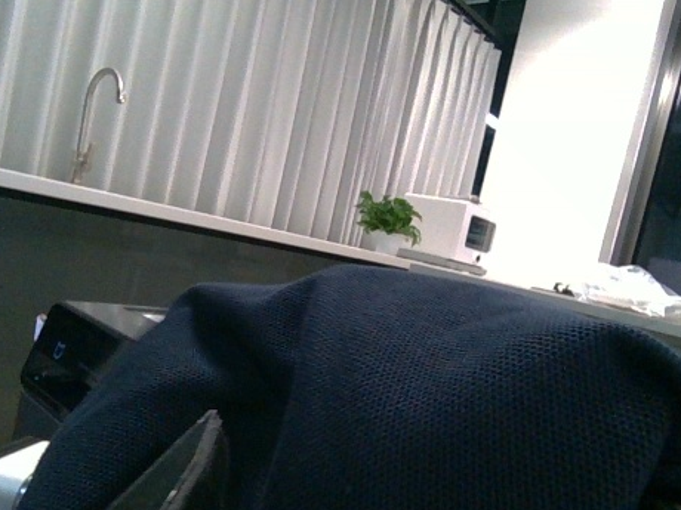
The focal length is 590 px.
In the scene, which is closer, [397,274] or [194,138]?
[397,274]

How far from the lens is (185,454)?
0.272ft

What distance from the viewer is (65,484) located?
0.091 metres

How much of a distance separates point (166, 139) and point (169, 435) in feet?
7.425

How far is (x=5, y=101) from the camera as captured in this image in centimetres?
180.7

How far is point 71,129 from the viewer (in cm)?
196.4

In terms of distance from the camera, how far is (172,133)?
7.340ft

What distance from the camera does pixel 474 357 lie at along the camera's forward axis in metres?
0.078

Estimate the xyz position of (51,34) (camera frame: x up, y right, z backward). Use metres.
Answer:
(0.695, -0.914, -1.884)

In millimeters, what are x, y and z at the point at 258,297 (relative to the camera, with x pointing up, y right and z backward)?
(-8, -16, -112)

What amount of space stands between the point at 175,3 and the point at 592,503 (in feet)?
7.831

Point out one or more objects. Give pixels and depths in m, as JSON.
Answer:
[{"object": "clothes", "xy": [455, 358], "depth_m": 0.080}]

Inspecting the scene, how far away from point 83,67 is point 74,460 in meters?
2.139

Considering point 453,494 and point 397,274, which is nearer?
point 453,494

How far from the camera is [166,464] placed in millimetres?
81

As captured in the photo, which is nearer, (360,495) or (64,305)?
(360,495)

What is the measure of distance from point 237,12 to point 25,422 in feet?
7.146

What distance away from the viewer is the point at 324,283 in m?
0.108
